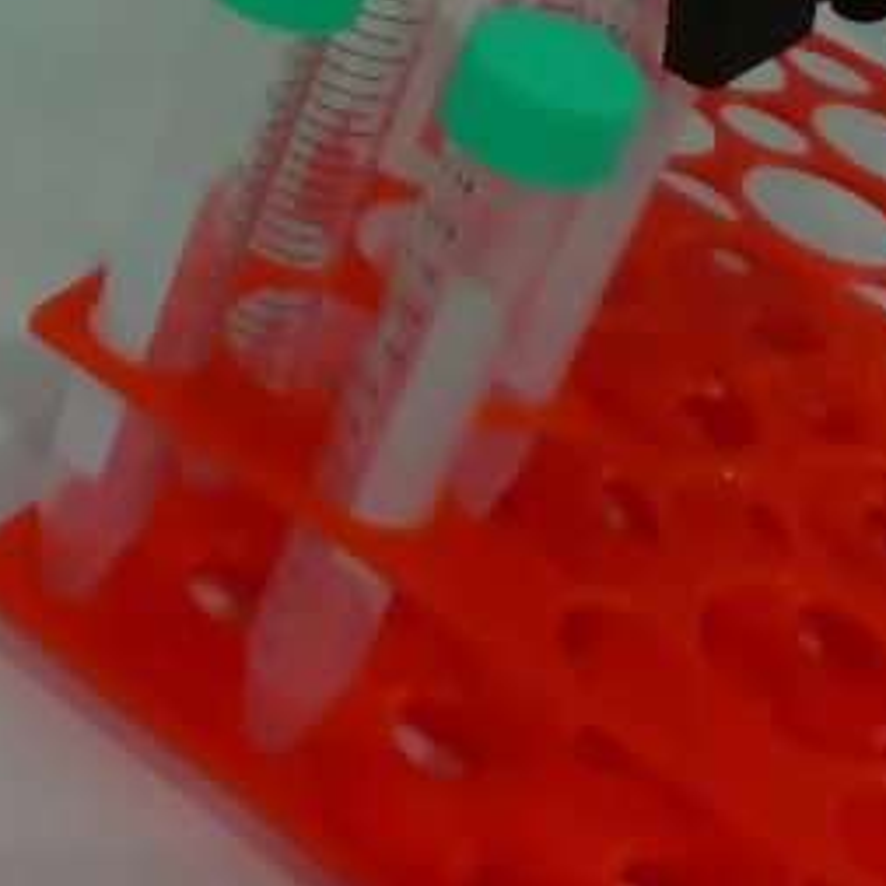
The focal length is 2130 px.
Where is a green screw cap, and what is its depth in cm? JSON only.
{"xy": [548, 96], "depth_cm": 23.3}
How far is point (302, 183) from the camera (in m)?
0.297
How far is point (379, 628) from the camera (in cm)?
30.5
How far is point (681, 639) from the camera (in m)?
0.271
